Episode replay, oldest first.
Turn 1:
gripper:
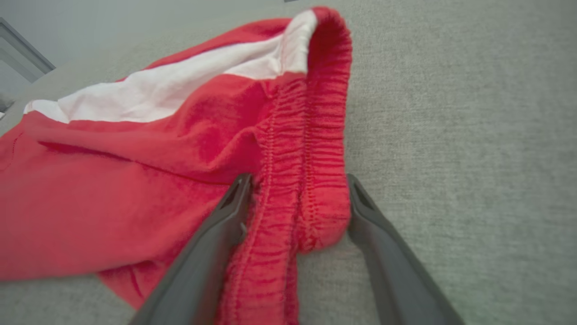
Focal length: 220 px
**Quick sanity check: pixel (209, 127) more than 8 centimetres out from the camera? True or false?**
True.

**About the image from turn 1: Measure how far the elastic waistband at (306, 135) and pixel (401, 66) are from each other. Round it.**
8 centimetres.

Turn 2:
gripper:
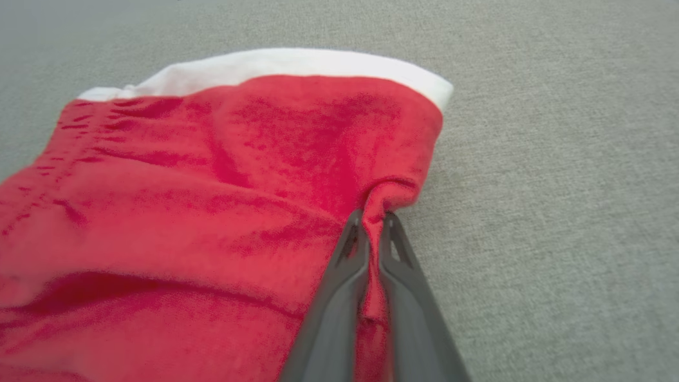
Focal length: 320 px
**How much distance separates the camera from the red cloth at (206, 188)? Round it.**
10 centimetres.

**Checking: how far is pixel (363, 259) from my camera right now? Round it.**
8 centimetres.

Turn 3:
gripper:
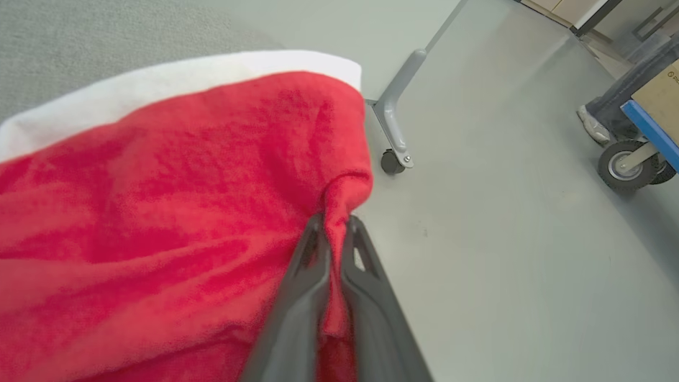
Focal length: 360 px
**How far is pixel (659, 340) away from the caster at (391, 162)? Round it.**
88 centimetres.

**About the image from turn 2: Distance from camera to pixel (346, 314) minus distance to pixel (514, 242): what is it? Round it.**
-5 centimetres.

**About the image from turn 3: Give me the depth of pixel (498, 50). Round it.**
182 centimetres.

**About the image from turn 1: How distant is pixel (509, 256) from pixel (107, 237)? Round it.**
16 centimetres.

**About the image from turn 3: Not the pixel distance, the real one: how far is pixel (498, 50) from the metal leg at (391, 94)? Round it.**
126 centimetres.

